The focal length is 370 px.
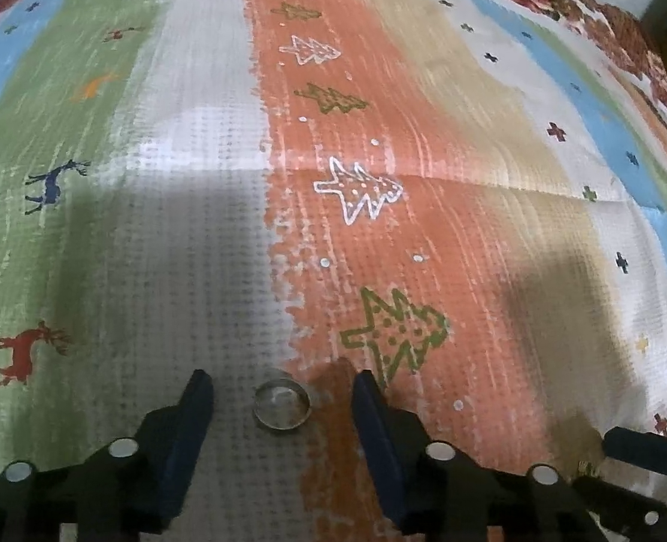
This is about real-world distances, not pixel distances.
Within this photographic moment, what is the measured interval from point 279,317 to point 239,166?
73mm

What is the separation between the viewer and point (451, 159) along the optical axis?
0.644 ft

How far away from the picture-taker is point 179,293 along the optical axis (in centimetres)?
12.5

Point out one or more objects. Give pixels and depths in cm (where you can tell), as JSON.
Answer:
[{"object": "striped patterned mat", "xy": [180, 232], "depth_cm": 13.7}, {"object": "silver ring", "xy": [280, 405]}]

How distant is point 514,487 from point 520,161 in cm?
21.0

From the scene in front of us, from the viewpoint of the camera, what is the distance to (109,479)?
5.6 centimetres

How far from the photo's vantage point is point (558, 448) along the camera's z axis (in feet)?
0.431

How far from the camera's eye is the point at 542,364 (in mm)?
149

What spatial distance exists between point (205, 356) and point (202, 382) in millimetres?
15

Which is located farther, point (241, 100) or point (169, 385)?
point (241, 100)

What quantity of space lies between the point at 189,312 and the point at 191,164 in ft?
0.233

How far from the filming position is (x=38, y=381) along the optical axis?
0.095m

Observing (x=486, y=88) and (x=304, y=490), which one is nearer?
(x=304, y=490)

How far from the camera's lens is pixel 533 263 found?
0.176m

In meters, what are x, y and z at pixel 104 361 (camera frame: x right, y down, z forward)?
(-0.078, 0.031, 0.106)

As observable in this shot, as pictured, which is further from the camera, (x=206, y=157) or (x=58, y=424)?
(x=206, y=157)

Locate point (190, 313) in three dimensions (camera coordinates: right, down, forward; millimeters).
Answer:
(-51, 15, 123)

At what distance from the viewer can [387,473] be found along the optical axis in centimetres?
7.6
